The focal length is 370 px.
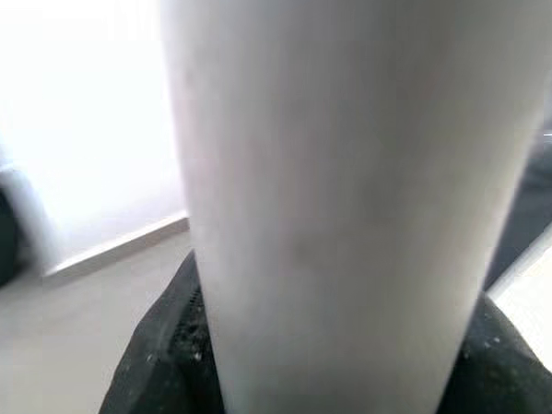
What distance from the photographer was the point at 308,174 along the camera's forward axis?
4.7 centimetres

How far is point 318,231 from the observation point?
0.164 ft

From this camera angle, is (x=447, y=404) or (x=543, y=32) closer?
(x=543, y=32)

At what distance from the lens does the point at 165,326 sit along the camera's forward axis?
0.062 m

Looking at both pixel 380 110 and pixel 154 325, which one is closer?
pixel 380 110

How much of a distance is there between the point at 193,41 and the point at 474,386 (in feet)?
0.219

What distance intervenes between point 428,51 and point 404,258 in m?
0.027

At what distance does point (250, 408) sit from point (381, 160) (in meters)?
0.045

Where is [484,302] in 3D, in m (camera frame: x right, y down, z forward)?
(0.037, 0.017, 0.066)

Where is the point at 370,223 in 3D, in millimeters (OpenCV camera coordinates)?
(12, 2, 49)

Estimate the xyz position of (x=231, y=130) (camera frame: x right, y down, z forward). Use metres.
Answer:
(-0.006, -0.010, 0.048)

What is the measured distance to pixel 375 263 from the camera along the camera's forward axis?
0.169 feet

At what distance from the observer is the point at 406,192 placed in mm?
46

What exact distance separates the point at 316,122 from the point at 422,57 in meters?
0.013

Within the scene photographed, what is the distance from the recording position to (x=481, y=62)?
0.136 ft

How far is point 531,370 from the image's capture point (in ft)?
0.193

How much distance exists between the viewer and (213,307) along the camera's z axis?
0.059 m

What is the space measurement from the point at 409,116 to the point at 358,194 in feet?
0.036

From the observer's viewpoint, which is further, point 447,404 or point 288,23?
point 447,404

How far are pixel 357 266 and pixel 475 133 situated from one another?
0.074ft

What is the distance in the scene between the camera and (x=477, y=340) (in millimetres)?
61
